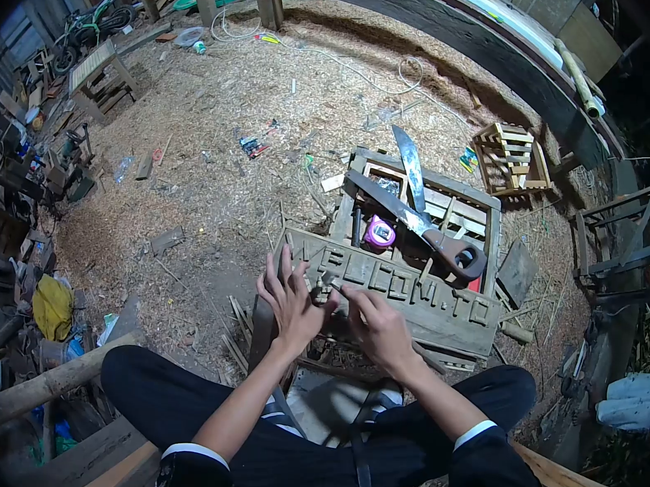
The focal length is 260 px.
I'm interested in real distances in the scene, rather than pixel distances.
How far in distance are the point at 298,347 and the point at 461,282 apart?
0.360m

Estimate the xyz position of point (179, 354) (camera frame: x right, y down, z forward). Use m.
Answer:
(-0.521, 0.393, 0.742)

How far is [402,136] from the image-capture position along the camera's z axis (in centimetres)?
55.7

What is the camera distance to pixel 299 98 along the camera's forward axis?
1.012m

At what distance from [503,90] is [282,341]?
5.347 feet

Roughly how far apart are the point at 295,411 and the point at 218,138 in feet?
3.408

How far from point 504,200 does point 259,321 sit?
119.5cm

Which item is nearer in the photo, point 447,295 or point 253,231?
point 447,295

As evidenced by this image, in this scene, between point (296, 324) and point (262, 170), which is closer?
point (296, 324)

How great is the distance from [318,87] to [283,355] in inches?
44.90

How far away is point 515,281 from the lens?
2.824 feet

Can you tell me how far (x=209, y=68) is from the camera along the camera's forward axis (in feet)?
3.502

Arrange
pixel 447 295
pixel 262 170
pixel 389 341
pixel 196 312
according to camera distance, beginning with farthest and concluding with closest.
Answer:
pixel 262 170 → pixel 196 312 → pixel 447 295 → pixel 389 341

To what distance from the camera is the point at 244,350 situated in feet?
2.563

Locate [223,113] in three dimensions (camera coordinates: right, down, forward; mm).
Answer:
(-459, -599, 989)

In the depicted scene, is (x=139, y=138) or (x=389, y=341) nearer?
(x=389, y=341)

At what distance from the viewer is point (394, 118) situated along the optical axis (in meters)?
1.012

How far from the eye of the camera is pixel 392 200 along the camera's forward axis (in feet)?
1.640

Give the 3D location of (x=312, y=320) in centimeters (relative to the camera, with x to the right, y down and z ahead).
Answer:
(-2.2, 12.9, 41.3)

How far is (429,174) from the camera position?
53.9 centimetres

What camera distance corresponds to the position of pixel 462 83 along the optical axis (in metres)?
0.989

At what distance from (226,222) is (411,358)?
0.777 meters

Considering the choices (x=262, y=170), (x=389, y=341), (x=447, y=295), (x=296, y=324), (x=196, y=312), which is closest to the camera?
(x=389, y=341)
